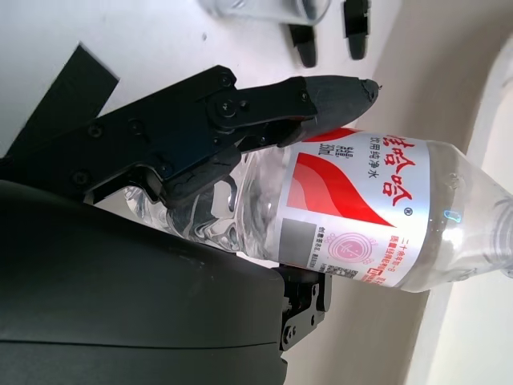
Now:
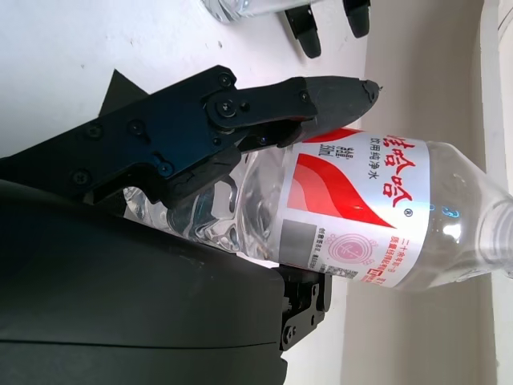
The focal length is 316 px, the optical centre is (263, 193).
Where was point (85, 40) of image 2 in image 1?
[52, 11]
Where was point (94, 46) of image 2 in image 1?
[62, 18]
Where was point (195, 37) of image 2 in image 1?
[178, 25]
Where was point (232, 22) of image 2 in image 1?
[222, 18]
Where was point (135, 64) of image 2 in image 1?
[103, 42]
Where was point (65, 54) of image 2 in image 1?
[27, 21]
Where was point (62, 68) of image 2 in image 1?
[21, 34]
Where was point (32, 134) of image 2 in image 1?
out of view
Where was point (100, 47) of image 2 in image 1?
[68, 20]
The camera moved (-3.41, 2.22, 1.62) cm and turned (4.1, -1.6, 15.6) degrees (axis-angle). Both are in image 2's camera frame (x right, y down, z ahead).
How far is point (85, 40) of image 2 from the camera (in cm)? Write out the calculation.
In image 1: (52, 11)
Lens distortion: small
With the camera's turn undone = (52, 11) rotated by (-4.1, 1.6, -15.6) degrees = (35, 101)
Shift in y = 101 - 40 = 61 px
Pixels from centre = 101 - 193 = -92 px
Depth = (focal length × move down - pixels from centre × move ahead) / shift = (316 × 2.22 - (-92) × 1.62) / 61 = (701.52 - (-149.04)) / 61 = 850.56 / 61 = 13.9 cm
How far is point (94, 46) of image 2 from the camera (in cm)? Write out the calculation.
In image 1: (62, 18)
Lens distortion: small
With the camera's turn undone = (62, 18) rotated by (-4.1, 1.6, -15.6) degrees = (45, 105)
Shift in y = 105 - 46 = 59 px
Pixels from centre = 105 - 193 = -88 px
Depth = (focal length × move down - pixels from centre × move ahead) / shift = (316 × 2.22 - (-88) × 1.62) / 59 = (701.52 - (-142.56)) / 59 = 844.08 / 59 = 14.3 cm
